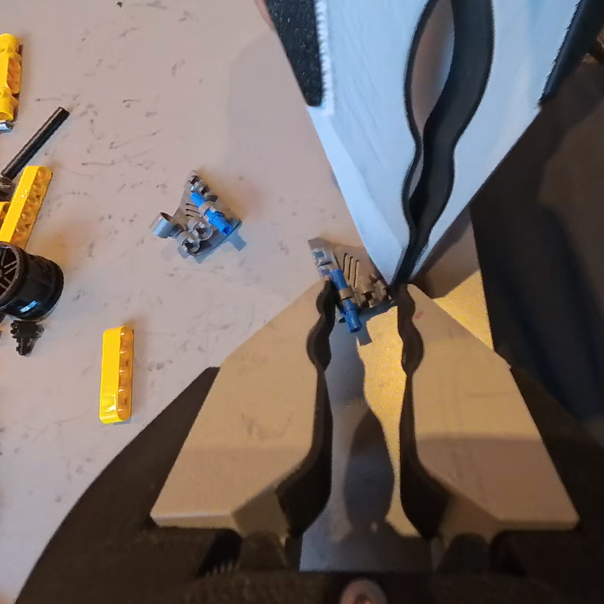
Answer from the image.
The photo places the wheel located at (10, 282) at a depth of 19.5cm.
The photo places the small pinned assembly located at (348, 279) at a depth of 15.3cm.
The photo places the short beam located at (117, 374) at a depth of 17.5cm.
The photo places the spot at (80, 290) at a depth of 20.5cm.
